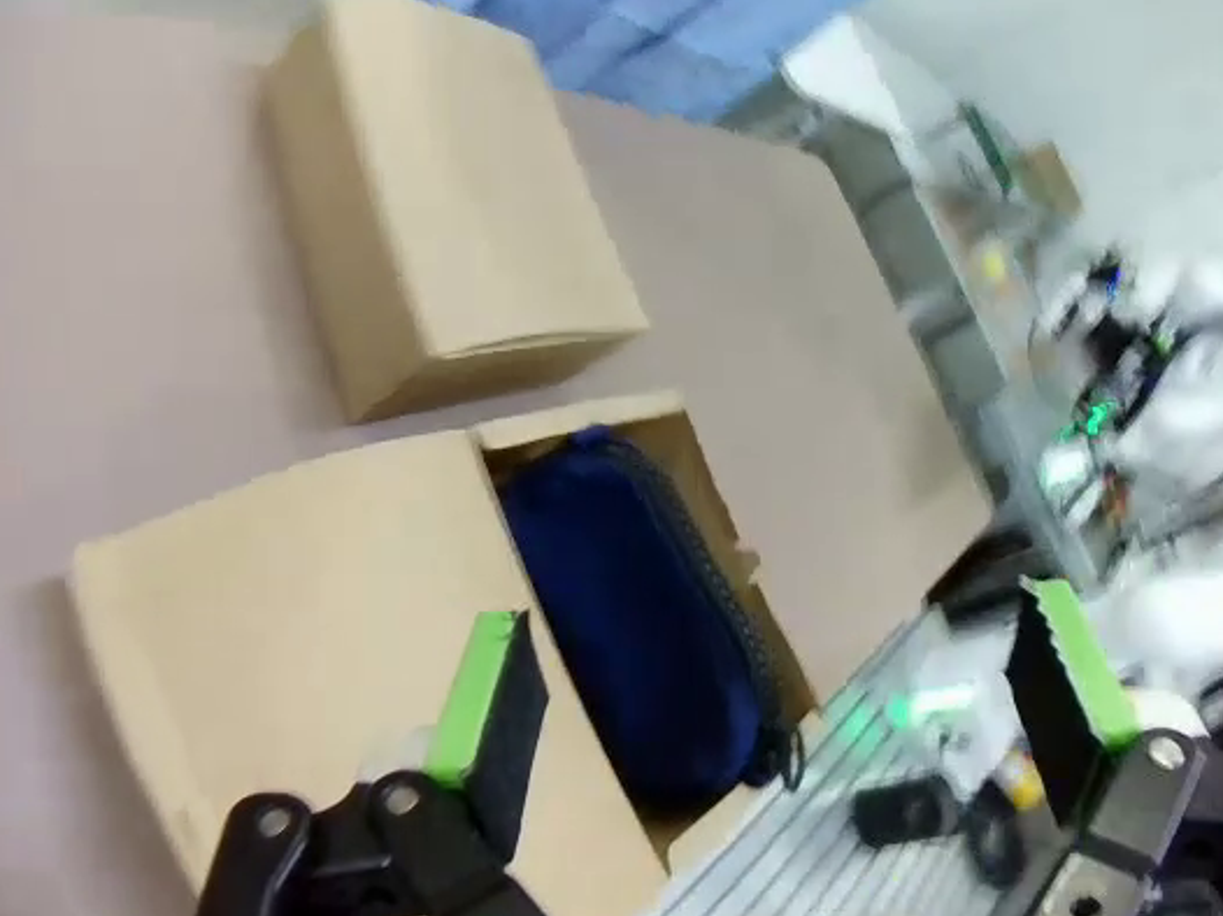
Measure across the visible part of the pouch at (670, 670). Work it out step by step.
Actual span ~ 21.1 cm
Opposite edges: (565, 443), (727, 793)
Span in the image = sqrt((727 - 565)**2 + (793 - 443)**2) = 386 px
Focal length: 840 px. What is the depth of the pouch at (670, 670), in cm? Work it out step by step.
Depth = focal length * actual span / span in the image = 840 * 21.1 / 386 = 45.9 cm
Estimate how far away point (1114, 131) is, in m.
2.953
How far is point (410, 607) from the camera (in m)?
0.331
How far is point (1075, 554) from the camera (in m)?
1.918
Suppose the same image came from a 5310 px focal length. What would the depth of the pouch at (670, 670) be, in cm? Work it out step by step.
Depth = focal length * actual span / span in the image = 5310 * 21.1 / 386 = 290.3 cm
